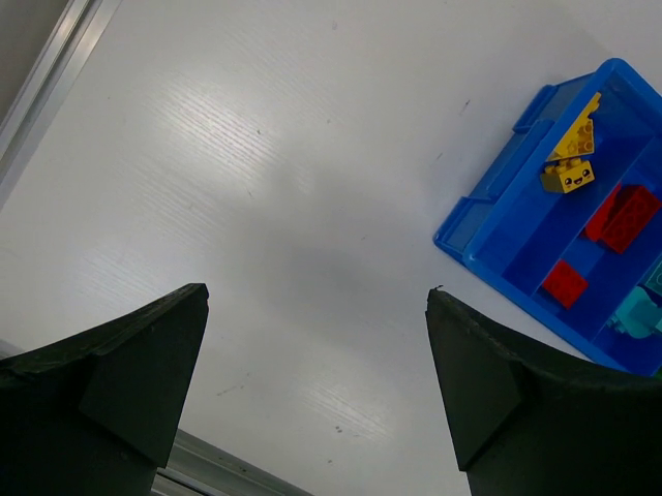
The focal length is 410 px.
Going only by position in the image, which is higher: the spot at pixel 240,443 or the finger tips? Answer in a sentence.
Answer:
The finger tips are higher in the image.
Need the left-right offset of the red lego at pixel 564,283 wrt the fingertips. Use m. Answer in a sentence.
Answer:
In the left-right direction, the red lego at pixel 564,283 is displaced from the claw by 0.229 meters to the right.
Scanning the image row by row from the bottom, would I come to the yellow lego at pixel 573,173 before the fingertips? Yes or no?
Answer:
No.
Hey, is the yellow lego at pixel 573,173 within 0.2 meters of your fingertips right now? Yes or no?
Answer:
No
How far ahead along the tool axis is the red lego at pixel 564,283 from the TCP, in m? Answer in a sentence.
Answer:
To be level with the red lego at pixel 564,283, the gripper must still advance 0.142 meters.
